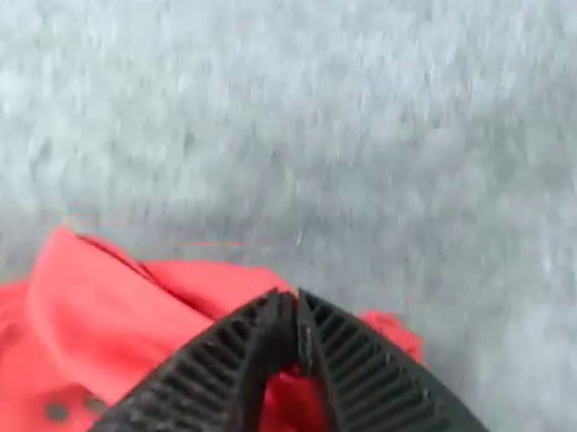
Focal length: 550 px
So how far away from us is the spot at (172, 257) in this picture?
Answer: 25.7 centimetres
How much is the distance from the spot at (388, 202) to the spot at (308, 310)?
Answer: 11.9 centimetres
the spot at (569, 422) further than 40 centimetres from cam
(yes/no)
Answer: no
Length of the straight line joining the spot at (278, 6) and the spot at (569, 422)?
Answer: 21.6 centimetres
Which is at less depth: the spot at (240, 27) or the spot at (308, 310)?
Answer: the spot at (308, 310)
Say the depth of the spot at (278, 6).
Answer: 23.5 centimetres
